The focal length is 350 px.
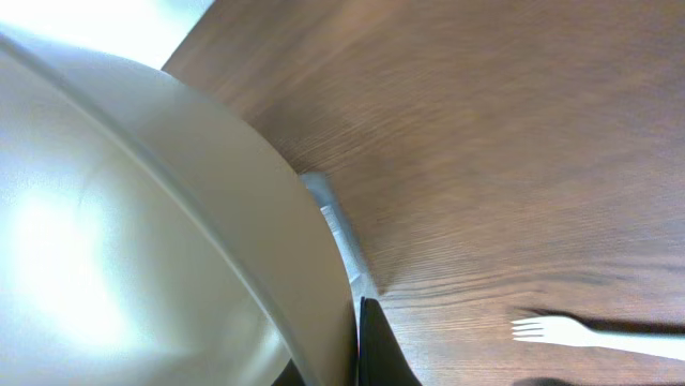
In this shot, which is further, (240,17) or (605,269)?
(240,17)

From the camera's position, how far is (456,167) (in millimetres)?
307

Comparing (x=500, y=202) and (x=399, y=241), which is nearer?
(x=500, y=202)

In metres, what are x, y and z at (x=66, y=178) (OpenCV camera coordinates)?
(-0.105, -0.005, 0.133)

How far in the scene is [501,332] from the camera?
0.32m

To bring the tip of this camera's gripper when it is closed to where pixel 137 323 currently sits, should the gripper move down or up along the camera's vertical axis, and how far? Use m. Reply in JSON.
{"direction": "down", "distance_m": 0.022}

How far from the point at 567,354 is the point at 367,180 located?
234mm

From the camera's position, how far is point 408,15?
29.9cm

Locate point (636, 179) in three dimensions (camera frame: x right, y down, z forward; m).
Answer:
(0.207, -0.008, 0.239)

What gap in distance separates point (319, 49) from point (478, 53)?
16.0 cm

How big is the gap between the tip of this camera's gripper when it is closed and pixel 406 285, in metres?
0.29

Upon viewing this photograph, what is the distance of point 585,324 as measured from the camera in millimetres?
279

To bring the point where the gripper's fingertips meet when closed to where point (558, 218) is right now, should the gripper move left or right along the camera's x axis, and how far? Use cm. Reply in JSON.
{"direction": "right", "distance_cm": 17.3}

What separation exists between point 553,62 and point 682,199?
0.12 meters

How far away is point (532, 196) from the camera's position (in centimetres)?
27.9

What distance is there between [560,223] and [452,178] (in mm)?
91

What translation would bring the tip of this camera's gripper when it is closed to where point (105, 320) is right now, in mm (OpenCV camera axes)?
(-101, 21, 54)

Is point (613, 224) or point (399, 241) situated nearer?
point (613, 224)

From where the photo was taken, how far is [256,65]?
41.2 centimetres

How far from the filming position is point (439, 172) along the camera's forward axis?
317 mm

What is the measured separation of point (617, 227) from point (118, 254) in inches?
12.41

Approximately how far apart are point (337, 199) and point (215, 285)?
26.1cm

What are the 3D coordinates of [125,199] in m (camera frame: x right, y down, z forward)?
(-0.083, 0.003, 0.134)

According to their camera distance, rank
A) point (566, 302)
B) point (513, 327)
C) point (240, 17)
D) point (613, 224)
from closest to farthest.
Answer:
1. point (613, 224)
2. point (566, 302)
3. point (513, 327)
4. point (240, 17)

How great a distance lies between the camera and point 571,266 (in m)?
0.28

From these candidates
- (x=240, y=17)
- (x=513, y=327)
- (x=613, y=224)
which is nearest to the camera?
(x=613, y=224)

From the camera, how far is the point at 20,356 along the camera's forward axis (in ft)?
0.45
